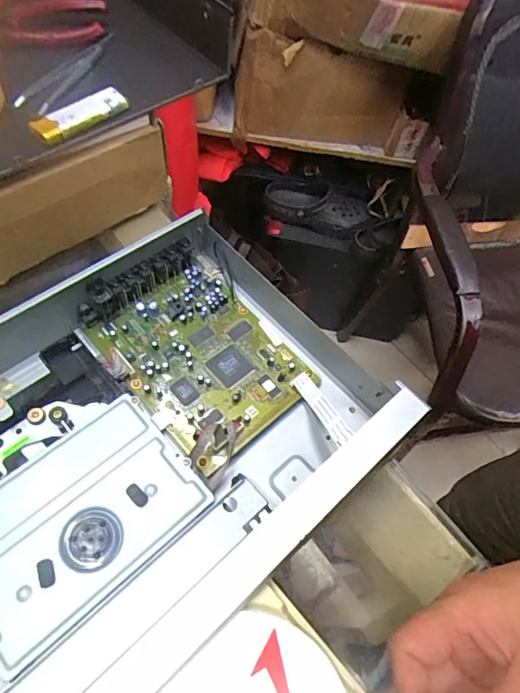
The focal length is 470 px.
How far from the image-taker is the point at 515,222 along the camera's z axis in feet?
3.708

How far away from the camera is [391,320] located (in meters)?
1.603

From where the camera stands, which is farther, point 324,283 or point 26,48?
point 324,283

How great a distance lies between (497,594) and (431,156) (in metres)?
0.884

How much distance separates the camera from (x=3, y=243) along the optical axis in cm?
38.8

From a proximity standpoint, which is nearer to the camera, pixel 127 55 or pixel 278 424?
pixel 278 424

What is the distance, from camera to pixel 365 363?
1602mm

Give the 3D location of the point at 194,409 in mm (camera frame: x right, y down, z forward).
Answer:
(-49, 47, 351)

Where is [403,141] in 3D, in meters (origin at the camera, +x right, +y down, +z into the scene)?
(0.334, -0.477, 1.085)

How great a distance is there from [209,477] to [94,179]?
10.69 inches

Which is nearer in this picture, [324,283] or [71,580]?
[71,580]

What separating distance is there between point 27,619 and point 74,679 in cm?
3.8

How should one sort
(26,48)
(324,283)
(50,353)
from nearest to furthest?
(50,353) → (26,48) → (324,283)

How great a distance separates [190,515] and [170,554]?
0.076 ft

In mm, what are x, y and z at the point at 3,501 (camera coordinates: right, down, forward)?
(-146, 88, 265)

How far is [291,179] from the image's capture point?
4.160 feet

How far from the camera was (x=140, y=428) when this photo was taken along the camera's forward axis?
29.4 centimetres

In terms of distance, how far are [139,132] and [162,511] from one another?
324 millimetres

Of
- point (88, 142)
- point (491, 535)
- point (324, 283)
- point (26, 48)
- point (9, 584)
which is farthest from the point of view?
point (324, 283)

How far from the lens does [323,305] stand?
4.289 feet

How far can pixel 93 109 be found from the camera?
0.387 meters

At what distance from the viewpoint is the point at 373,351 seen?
1.612 m

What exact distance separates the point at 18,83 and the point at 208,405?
40.4cm
